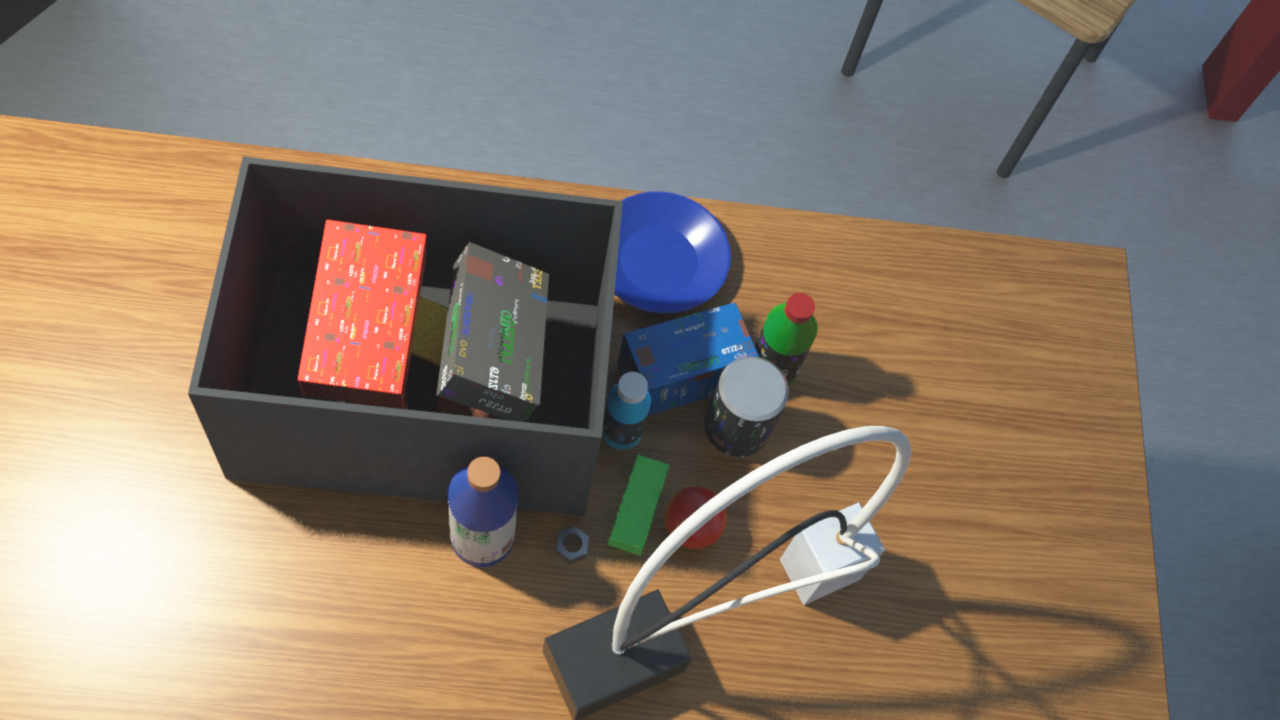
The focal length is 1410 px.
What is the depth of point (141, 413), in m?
1.504
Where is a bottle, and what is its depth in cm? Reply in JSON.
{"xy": [482, 512], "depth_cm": 134.3}
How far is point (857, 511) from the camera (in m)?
1.428
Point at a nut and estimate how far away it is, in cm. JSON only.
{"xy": [573, 535], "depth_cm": 148.7}
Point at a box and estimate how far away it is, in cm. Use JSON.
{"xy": [686, 355], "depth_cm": 151.7}
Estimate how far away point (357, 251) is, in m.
1.400
